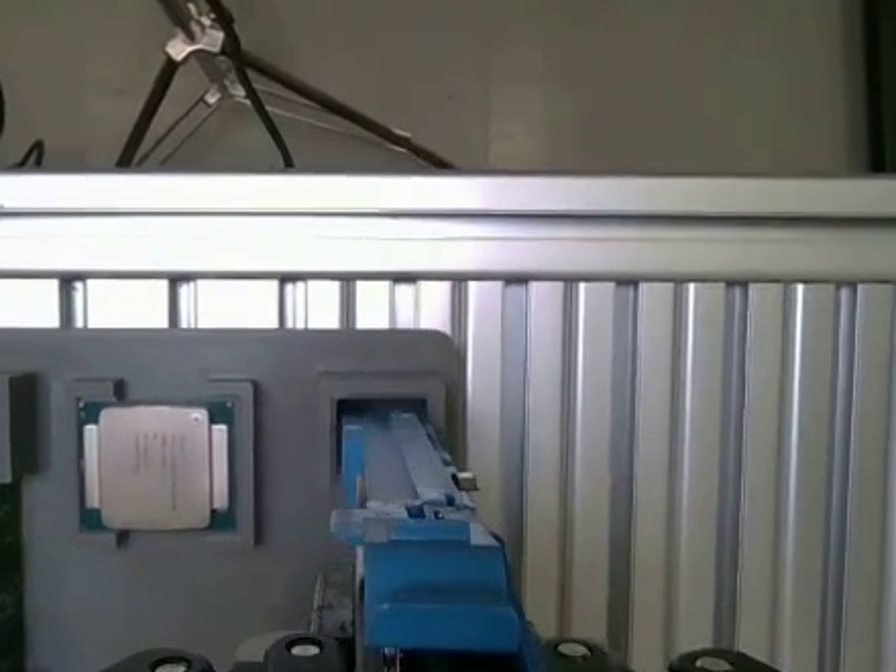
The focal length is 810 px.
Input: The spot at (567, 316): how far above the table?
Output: Its height is 0.000 m.
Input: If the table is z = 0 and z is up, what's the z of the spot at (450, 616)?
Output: Its height is 0.183 m.
